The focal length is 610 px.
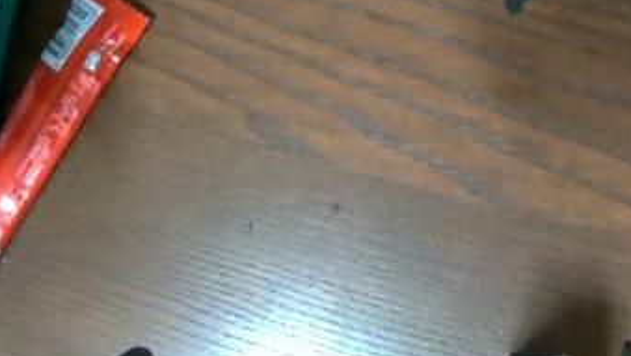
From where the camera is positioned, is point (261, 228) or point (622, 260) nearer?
point (622, 260)

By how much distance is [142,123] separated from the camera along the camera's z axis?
10.68 inches

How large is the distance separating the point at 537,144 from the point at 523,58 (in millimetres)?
34

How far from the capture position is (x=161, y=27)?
26.8 centimetres

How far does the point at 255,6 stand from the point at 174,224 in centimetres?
9.9

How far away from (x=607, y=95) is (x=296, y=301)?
0.491 ft

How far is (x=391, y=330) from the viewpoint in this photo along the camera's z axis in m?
0.246

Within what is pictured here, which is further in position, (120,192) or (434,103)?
(120,192)

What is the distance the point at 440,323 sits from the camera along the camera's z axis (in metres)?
0.241

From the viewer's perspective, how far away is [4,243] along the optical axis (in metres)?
0.285

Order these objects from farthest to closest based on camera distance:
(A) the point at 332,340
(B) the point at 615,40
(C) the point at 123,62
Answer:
(C) the point at 123,62
(A) the point at 332,340
(B) the point at 615,40

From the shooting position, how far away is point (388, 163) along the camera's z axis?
245 mm

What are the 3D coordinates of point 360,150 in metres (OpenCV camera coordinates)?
(0.019, -0.011, 0.248)

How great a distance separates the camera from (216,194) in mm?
263

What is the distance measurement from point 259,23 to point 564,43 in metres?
0.125

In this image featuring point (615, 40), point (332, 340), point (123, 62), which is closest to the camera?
point (615, 40)

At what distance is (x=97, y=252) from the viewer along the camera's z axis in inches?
10.93

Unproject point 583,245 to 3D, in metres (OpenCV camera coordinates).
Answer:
(0.105, 0.026, 0.226)

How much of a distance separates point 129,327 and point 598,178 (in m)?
0.208

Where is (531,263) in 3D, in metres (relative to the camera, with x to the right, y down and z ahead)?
(0.085, 0.034, 0.231)

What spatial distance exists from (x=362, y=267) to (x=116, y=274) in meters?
0.110

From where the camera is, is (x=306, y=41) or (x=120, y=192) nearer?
(x=306, y=41)

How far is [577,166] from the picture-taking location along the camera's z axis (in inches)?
8.91
